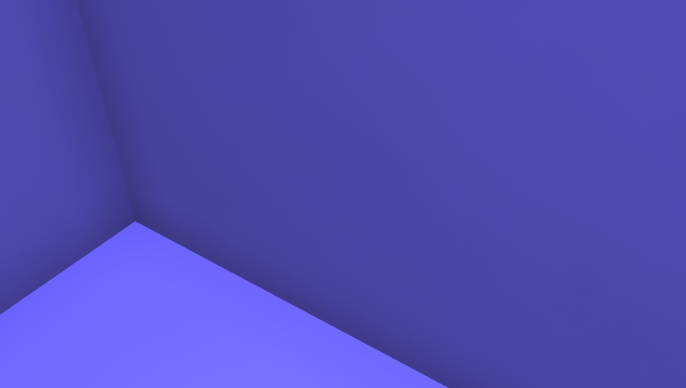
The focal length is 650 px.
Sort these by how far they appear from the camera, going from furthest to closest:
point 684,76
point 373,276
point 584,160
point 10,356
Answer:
point 10,356 > point 373,276 > point 584,160 > point 684,76

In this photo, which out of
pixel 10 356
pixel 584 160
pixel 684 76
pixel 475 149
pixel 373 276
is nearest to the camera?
pixel 684 76

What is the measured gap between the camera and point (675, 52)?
185 millimetres

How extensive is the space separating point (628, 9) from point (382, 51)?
8.9cm

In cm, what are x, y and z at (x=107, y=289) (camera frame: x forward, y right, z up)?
(38.7, -14.1, -5.7)

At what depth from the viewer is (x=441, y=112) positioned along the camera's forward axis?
0.243 meters

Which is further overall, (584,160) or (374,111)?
(374,111)

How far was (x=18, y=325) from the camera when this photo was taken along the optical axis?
0.365 meters

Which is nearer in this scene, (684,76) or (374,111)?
(684,76)

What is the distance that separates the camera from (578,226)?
234 mm

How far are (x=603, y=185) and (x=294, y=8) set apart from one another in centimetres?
13.5

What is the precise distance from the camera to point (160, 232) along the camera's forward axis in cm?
42.4

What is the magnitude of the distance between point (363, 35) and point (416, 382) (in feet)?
0.600

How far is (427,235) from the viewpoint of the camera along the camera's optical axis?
28.2 centimetres

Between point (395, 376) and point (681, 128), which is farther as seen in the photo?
point (395, 376)

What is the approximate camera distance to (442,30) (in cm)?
22.5

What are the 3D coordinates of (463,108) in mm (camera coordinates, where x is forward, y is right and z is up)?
(237, 44, 31)

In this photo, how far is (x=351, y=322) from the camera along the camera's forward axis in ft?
1.148

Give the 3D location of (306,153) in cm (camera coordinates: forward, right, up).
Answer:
(30.0, -1.7, 1.9)

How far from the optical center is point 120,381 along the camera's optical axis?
33.5 cm

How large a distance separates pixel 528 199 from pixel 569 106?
4.2 cm

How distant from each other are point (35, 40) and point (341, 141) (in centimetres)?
17.4

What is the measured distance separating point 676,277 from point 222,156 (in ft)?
0.717
